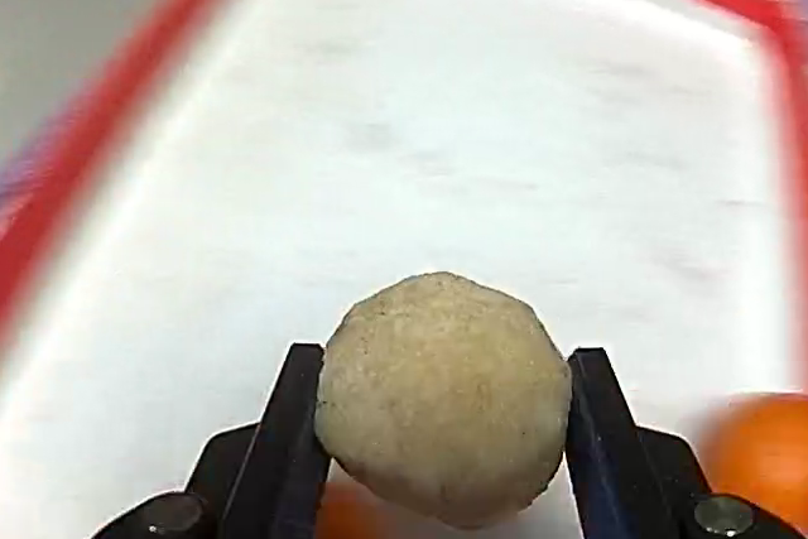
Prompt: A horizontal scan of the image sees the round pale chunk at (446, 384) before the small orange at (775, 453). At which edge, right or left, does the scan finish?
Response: Right.

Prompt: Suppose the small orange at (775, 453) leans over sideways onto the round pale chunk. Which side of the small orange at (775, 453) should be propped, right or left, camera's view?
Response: Left.

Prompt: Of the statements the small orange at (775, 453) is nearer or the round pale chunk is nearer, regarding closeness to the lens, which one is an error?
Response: The small orange is nearer.

